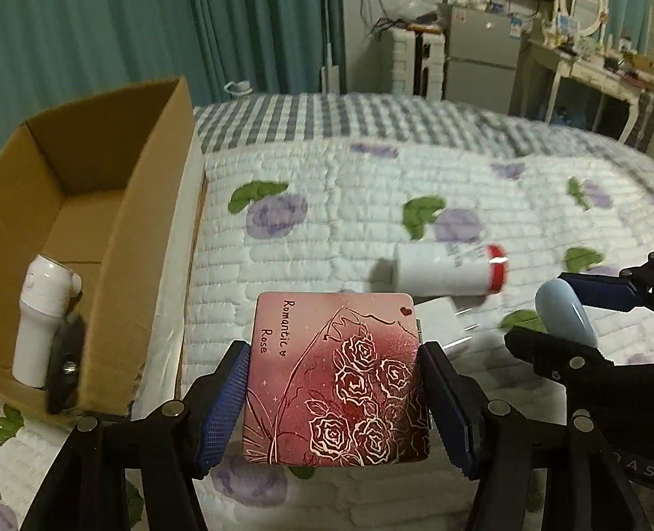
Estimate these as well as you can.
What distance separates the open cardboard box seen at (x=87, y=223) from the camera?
23.6 centimeters
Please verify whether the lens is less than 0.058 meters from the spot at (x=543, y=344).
no
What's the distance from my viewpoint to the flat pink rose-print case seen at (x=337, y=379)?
10.9 centimeters
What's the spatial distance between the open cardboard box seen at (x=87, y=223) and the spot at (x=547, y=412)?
40.9 centimeters
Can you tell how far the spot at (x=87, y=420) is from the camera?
6.2 centimeters
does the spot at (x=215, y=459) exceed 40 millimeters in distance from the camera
yes
